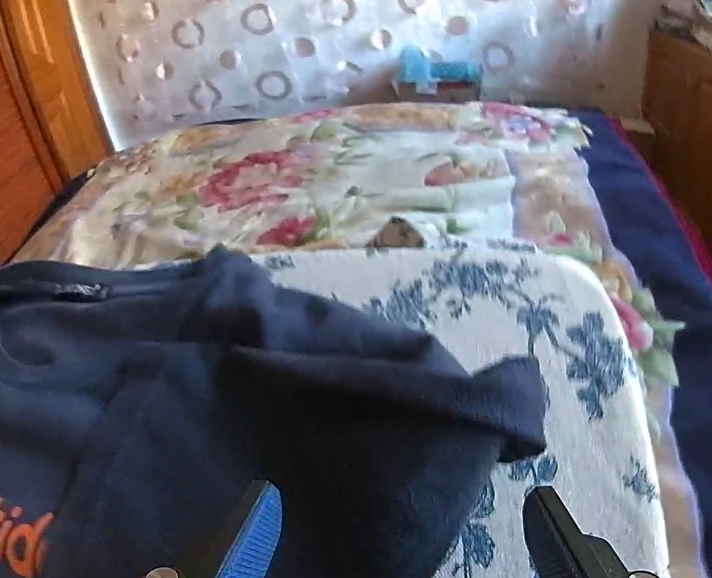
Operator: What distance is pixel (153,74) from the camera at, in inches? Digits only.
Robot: 69.4
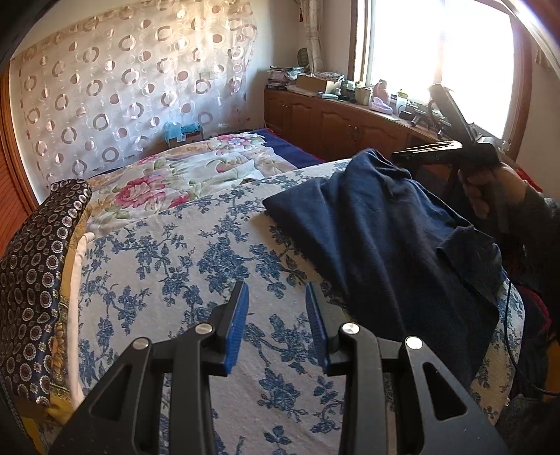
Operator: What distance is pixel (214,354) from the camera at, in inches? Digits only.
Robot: 2.7
